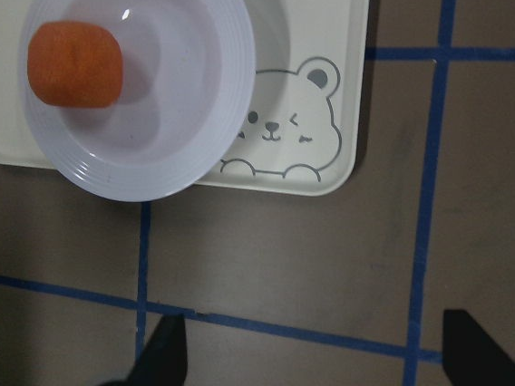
Query: Left/right offset of the plate at [172, 7] with respect to the end effector? Measure in centimeters. A rough figure will do. Digits only. Count right as positive.
Result: -10
Query: How deep is the plate at [172, 7] relative to the fingertips, in the gripper's pointing direction? Measure in centimeters. A rough figure will do. Digits only.
Result: 21
Query: Please report the up or down distance, in the wrist camera image, between the gripper's pointing line and the plate at [172, 7]. Measure in centimeters. A rough figure will do. Digits only. Positive means up.
Result: 17
